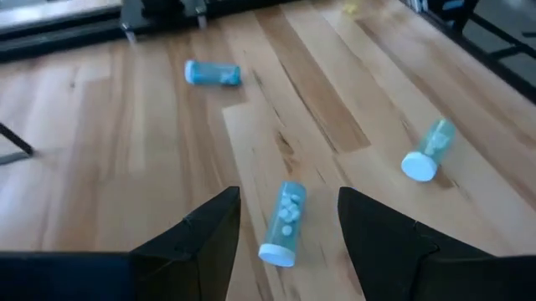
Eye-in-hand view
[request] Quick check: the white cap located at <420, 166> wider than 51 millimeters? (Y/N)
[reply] N
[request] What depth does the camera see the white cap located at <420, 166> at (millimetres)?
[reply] 227
